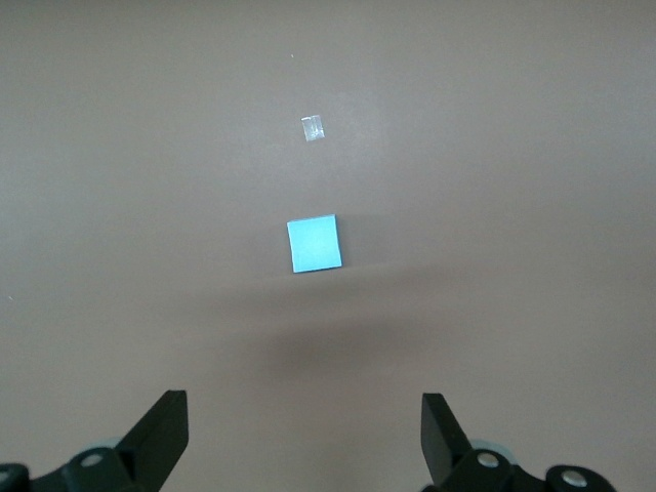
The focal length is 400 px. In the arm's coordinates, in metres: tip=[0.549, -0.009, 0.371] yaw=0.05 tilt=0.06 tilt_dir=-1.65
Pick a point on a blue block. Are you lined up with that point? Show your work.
Blue block: pixel (313, 236)
Spot straight below the gripper: (325, 260)
Error right in the picture ≈ -0.013 m
Error up in the picture ≈ 0.031 m
Picture right, in the arm's axes = (cos(yaw), sin(yaw)) = (cos(0.05), sin(0.05)) = (0.999, 0.050)
Picture up, in the arm's axes = (-sin(yaw), cos(yaw)) = (-0.050, 0.999)
Move = error right × picture right + error up × picture up = -0.013 × (0.999, 0.050) + 0.031 × (-0.050, 0.999) = (-0.015, 0.030) m
New position = tip + move = (0.549, -0.009) + (-0.015, 0.030) = (0.534, 0.021) m
Length of the move = √((-0.015)² + 0.030²) = 0.034 m
Lined up (within 0.02 m)? 0.034 ≥ 0.02, so no
